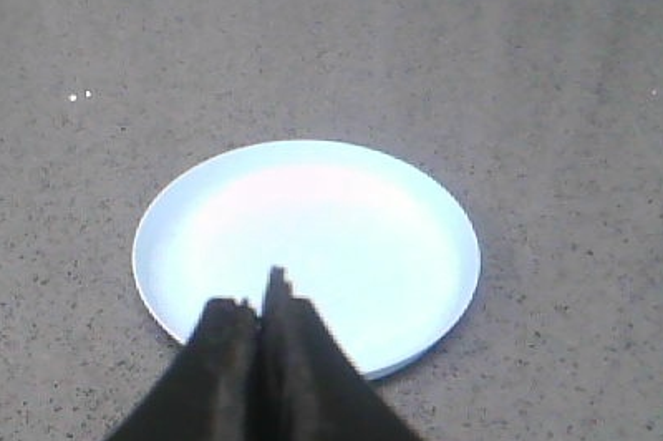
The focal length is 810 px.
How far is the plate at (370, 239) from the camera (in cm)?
43.3
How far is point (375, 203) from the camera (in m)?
0.48
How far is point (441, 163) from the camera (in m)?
0.52
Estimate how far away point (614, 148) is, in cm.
52.2
